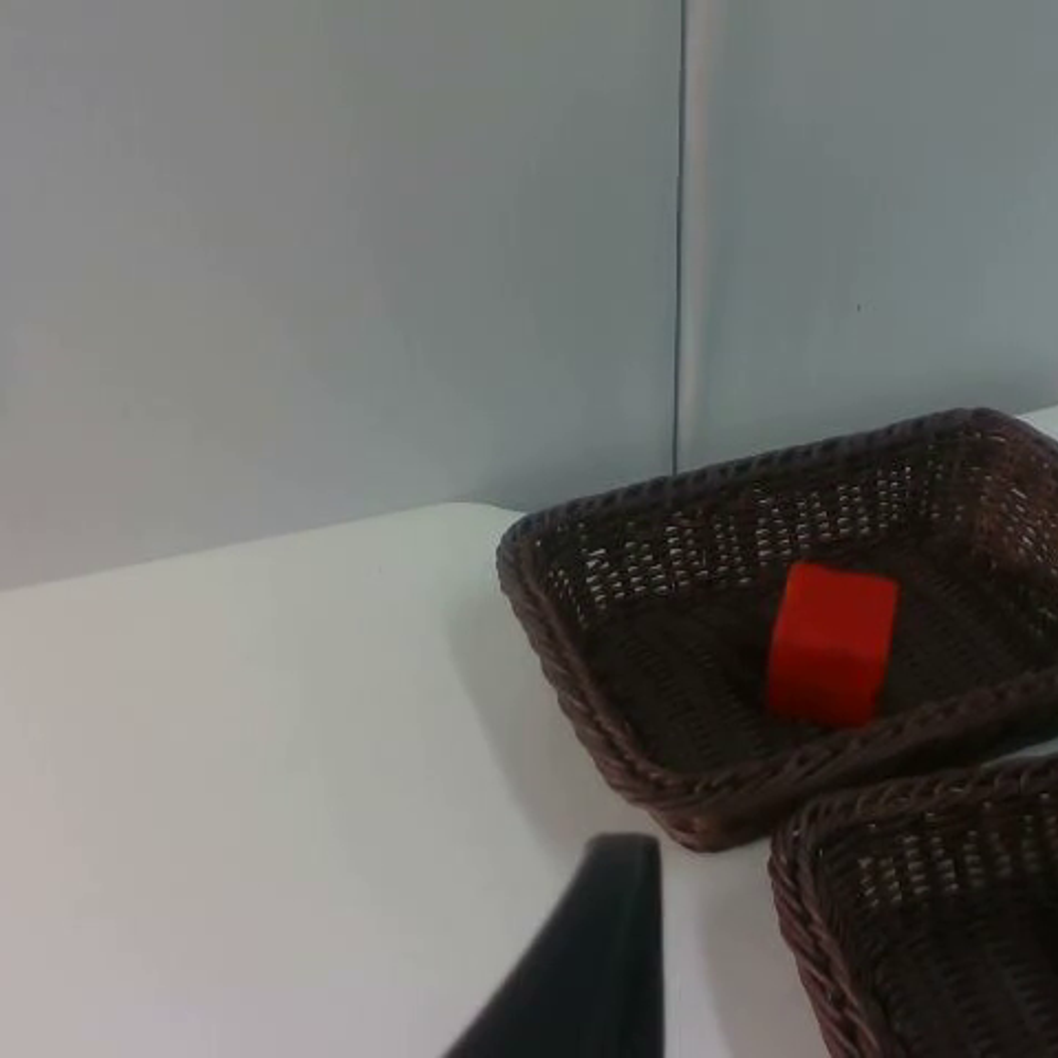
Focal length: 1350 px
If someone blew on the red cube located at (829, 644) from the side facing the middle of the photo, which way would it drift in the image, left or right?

right

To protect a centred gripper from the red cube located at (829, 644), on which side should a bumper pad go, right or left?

right

